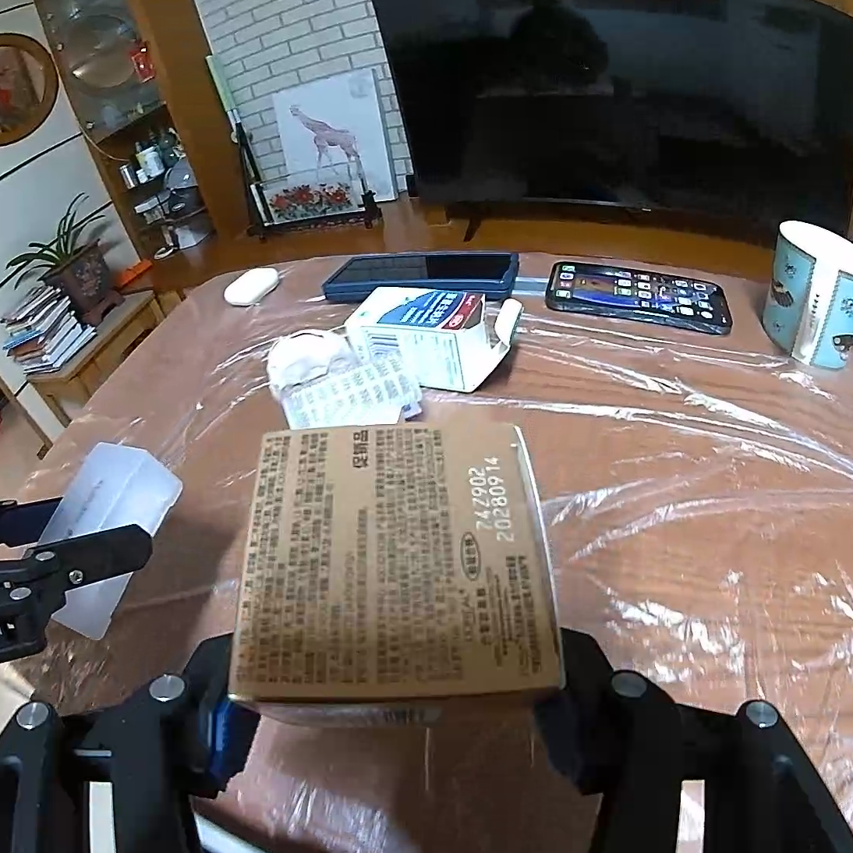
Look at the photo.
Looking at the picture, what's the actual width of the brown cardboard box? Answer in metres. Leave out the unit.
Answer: 0.056
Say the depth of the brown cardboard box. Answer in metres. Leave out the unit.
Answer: 0.083
